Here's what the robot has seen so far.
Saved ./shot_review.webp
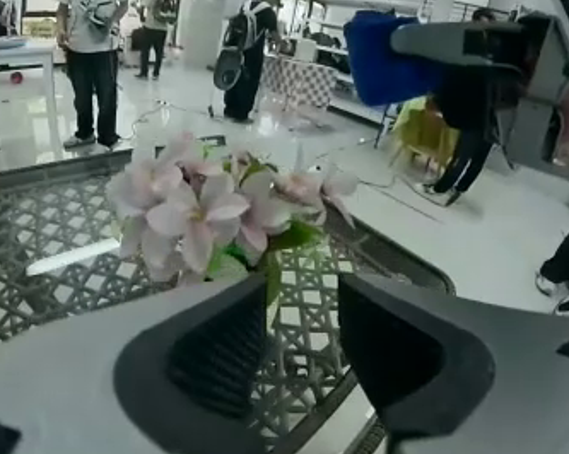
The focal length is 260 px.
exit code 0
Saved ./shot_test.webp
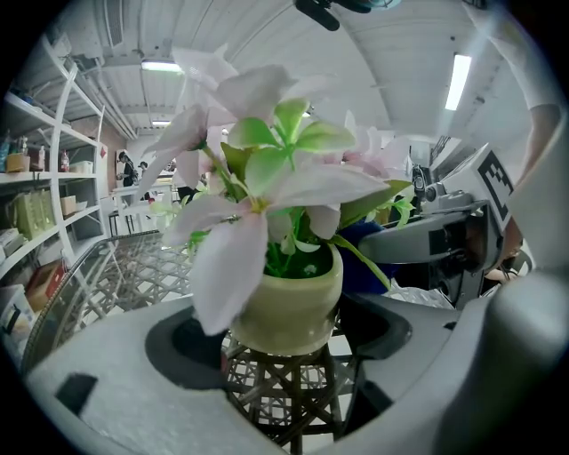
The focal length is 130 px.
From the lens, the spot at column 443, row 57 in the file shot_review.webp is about 14cm away.
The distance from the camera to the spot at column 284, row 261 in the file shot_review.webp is 40cm.
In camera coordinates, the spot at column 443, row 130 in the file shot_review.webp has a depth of 197cm.
